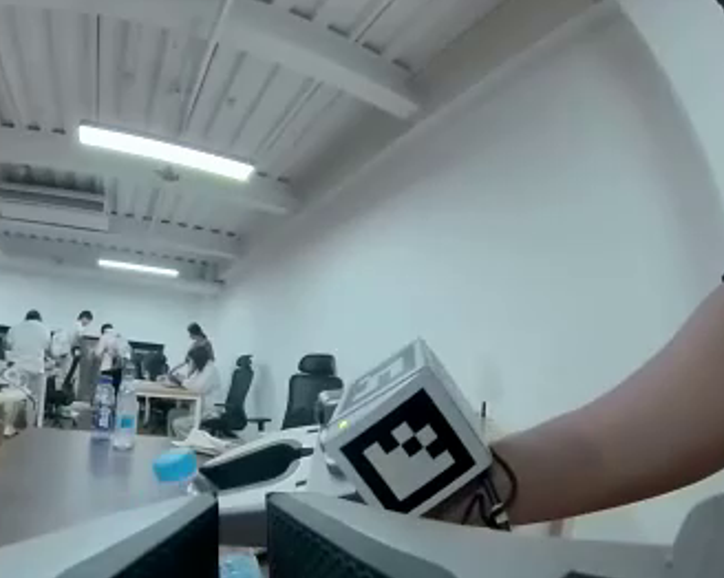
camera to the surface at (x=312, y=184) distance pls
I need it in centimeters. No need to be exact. The camera is 334 centimeters from the surface at (x=312, y=184).
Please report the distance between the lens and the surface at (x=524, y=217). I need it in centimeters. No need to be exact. 180 centimeters or so.
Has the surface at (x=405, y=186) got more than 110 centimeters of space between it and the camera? yes
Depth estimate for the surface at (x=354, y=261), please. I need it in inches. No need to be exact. The camera is 111 inches from the surface at (x=354, y=261).
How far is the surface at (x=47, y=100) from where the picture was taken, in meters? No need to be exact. Roughly 1.72 meters.
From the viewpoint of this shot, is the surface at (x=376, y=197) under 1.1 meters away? no
